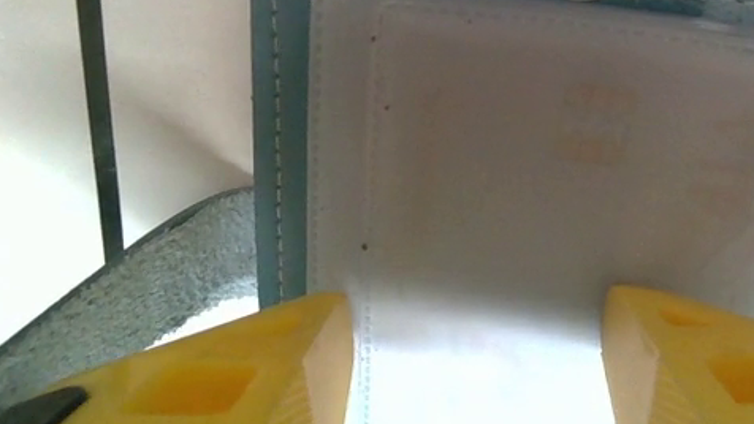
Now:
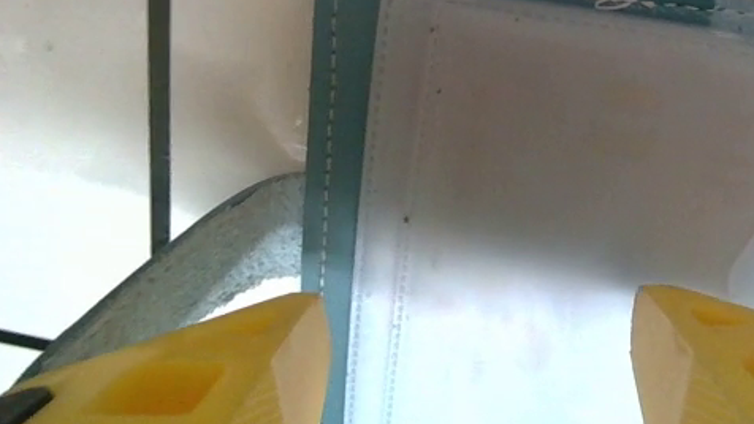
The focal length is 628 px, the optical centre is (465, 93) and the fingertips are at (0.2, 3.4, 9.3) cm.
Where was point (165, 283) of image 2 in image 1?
[103, 308]
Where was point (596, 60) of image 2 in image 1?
[571, 61]
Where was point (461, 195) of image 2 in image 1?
[421, 217]
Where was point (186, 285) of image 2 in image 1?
[122, 313]
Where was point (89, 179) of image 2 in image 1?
[33, 191]
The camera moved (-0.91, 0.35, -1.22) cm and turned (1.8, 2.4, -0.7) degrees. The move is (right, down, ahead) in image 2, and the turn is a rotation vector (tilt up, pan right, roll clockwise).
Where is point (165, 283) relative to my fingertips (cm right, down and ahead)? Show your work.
Match in image 1: (103, 308)
Lens distortion: small
With the camera's turn undone = (103, 308) rotated by (-1.8, -2.4, 0.7) degrees = (60, 331)
Disparity in x = 60 - 165 = -105 px
Pixels from centre = 60 - 465 = -405 px
Depth = (focal length * move right - pixels from centre * move ahead) / disparity = (628 * (-0.91) - (-405) * (-1.22)) / (-105) = (-571.48 - 494.1) / (-105) = -1065.58 / (-105) = 10.1 cm
Right of the camera = (x - centre x) * depth / focal length = (165 - 465) * 10.1 / 628 = -4.8 cm
Down from the camera = (y - centre y) * depth / focal length = (283 - 93) * 10.1 / 628 = 3.1 cm
Offset = (right, down, depth) - fingertips = (-4.8, 3.1, 10.1) - (0.2, 3.4, 9.3) = (-5.0, -0.3, 0.8) cm
Between the fingers? no
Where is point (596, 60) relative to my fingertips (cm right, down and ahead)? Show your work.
Match in image 1: (571, 61)
Lens distortion: small
With the camera's turn undone = (571, 61) rotated by (-1.8, -2.4, 0.7) degrees = (544, 82)
Disparity in x = 544 - 596 = -52 px
Pixels from centre = 544 - 465 = 79 px
Depth = (focal length * move right - pixels from centre * move ahead) / disparity = (628 * (-0.91) - 79 * (-1.22)) / (-52) = (-571.48 - (-96.38)) / (-52) = -475.1 / (-52) = 9.1 cm
Right of the camera = (x - centre x) * depth / focal length = (596 - 465) * 9.1 / 628 = 1.9 cm
Down from the camera = (y - centre y) * depth / focal length = (60 - 93) * 9.1 / 628 = -0.5 cm
Offset = (right, down, depth) - fingertips = (1.9, -0.5, 9.1) - (0.2, 3.4, 9.3) = (1.7, -3.9, -0.2) cm
Between the fingers? no
